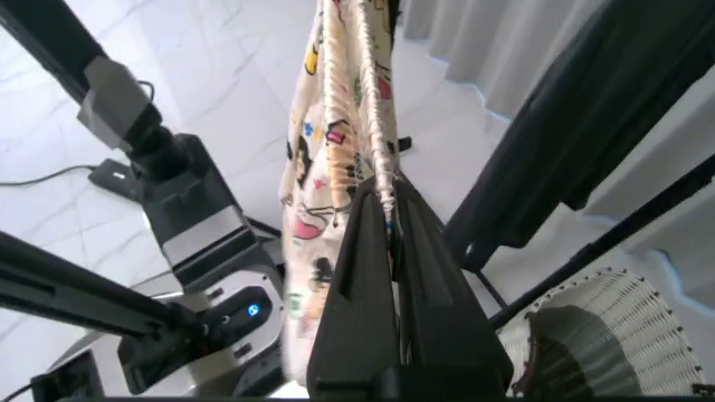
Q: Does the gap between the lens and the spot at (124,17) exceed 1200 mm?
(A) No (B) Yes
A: B
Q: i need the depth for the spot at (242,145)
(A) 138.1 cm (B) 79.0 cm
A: A
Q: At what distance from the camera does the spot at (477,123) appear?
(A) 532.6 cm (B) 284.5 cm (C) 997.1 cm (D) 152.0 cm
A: D
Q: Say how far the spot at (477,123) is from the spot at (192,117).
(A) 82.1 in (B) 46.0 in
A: B
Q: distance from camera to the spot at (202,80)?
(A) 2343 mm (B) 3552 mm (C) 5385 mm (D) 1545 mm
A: D
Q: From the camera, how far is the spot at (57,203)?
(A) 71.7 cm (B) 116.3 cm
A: B
